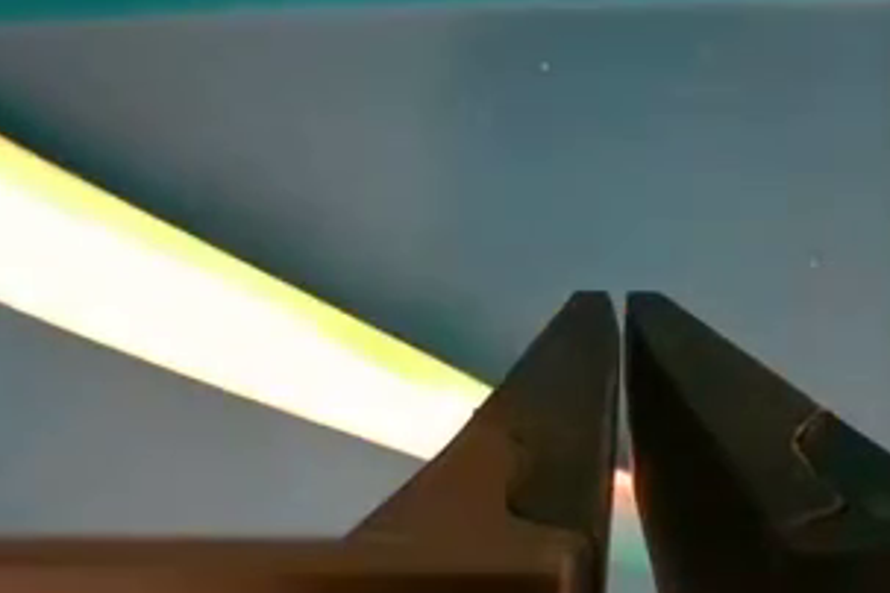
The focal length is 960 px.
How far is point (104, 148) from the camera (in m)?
0.14
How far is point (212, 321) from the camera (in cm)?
13.5
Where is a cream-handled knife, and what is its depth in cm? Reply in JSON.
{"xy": [127, 297], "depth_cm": 13.4}
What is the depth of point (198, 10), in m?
0.14
